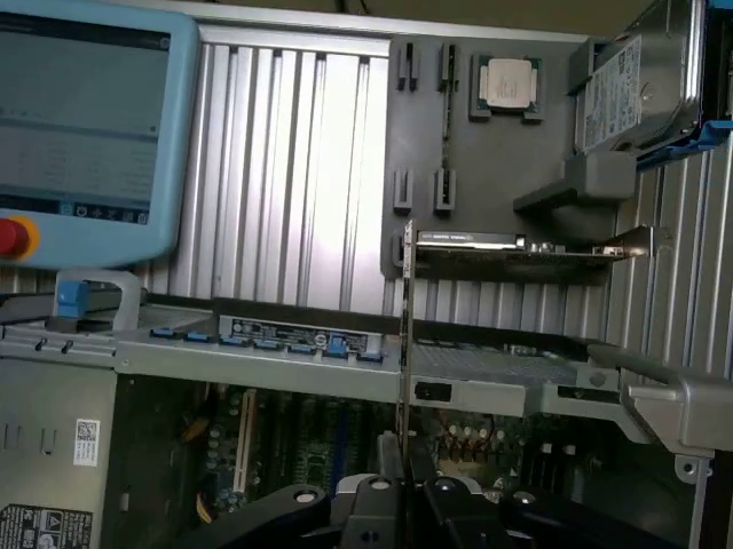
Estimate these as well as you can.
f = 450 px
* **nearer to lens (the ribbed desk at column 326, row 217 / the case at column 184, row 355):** case
